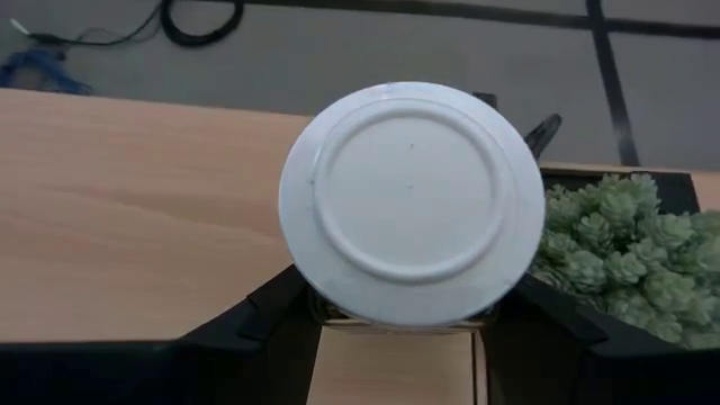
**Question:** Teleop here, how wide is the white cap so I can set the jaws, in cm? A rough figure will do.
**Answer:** 5 cm

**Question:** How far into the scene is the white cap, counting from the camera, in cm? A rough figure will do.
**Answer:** Its depth is about 6 cm.

